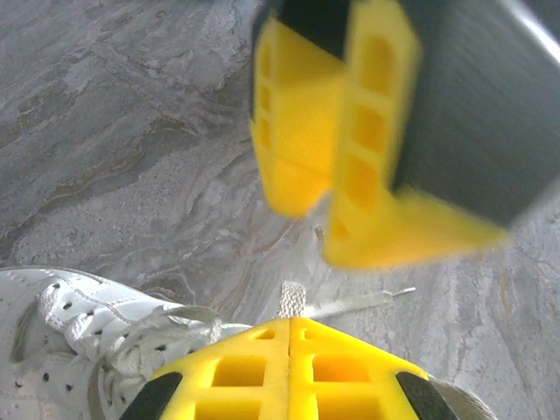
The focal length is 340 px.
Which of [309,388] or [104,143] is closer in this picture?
[309,388]

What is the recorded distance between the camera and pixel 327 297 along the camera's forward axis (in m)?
0.234

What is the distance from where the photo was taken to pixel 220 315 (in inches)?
8.94

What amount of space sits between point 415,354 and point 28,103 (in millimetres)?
395

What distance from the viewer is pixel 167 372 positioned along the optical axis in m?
0.065

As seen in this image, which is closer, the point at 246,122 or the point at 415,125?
the point at 415,125

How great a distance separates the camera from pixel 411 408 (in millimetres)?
54

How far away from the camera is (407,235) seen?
0.223 ft

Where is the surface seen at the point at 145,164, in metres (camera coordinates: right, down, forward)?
(-0.117, -0.038, 0.288)

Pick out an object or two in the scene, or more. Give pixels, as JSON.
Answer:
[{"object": "lace", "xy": [291, 301]}]

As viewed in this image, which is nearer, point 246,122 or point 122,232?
point 122,232

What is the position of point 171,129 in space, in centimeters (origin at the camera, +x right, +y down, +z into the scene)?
(-10.1, -7.3, 30.8)

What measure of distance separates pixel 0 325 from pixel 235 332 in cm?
11.5

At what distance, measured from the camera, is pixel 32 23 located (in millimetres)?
387

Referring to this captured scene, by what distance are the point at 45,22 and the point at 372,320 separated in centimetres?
46.8

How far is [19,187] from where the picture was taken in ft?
0.905

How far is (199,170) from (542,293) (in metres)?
0.271

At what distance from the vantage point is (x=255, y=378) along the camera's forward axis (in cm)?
7.0
